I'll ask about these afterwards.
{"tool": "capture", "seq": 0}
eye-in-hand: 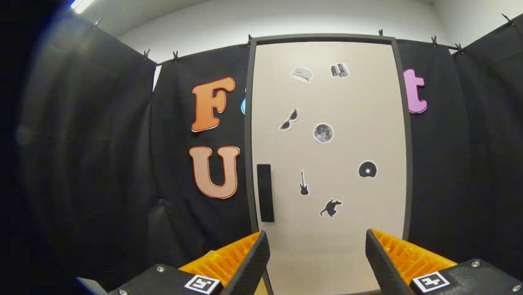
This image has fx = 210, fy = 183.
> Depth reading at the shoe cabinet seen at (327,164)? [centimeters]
41.7 cm
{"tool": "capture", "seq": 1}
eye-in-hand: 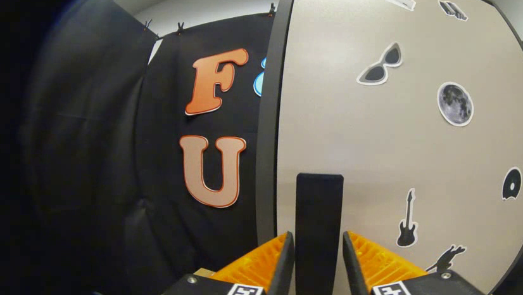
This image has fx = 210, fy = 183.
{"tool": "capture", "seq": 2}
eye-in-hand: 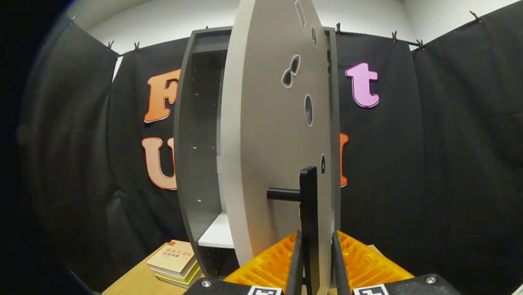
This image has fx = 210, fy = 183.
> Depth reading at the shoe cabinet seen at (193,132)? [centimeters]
56.3 cm
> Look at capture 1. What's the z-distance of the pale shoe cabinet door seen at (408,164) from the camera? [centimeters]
13.5 cm
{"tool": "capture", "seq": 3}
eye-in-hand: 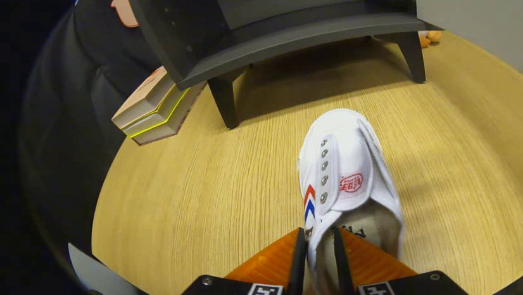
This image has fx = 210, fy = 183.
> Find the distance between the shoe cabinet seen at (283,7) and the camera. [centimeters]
41.2 cm
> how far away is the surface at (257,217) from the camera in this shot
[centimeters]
22.3 cm
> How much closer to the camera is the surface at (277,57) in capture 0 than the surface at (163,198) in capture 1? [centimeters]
41.2 cm
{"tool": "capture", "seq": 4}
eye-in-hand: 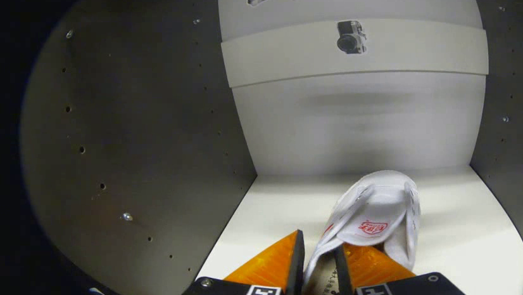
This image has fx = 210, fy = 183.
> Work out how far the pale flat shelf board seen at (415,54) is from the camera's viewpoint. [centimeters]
16.2 cm
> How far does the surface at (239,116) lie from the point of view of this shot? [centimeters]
29.5 cm
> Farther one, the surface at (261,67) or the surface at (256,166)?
the surface at (256,166)
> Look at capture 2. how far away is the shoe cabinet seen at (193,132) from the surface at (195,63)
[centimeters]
22.3 cm
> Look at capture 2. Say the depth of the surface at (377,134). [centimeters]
85.7 cm
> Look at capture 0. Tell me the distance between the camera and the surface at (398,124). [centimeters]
38.3 cm
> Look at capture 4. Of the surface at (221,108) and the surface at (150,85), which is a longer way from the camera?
the surface at (221,108)
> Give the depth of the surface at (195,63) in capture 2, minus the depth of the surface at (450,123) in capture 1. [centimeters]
40.4 cm
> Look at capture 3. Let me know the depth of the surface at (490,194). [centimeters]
11.0 cm
